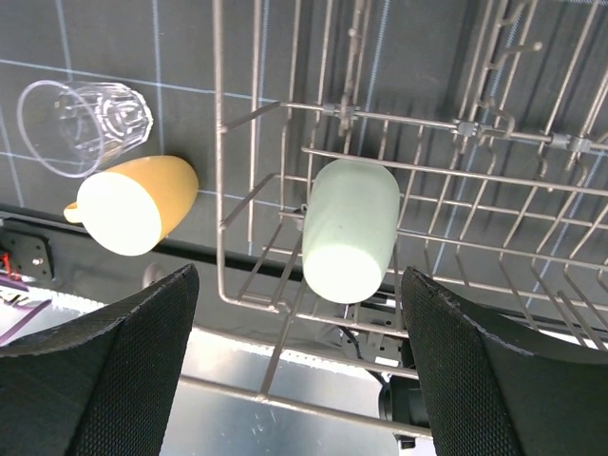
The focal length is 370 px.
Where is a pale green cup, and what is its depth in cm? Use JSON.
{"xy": [351, 218], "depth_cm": 25.2}
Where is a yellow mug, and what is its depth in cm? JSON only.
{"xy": [129, 204], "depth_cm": 32.4}
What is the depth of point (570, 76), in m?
0.301
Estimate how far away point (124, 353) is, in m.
0.089
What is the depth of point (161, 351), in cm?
11.2
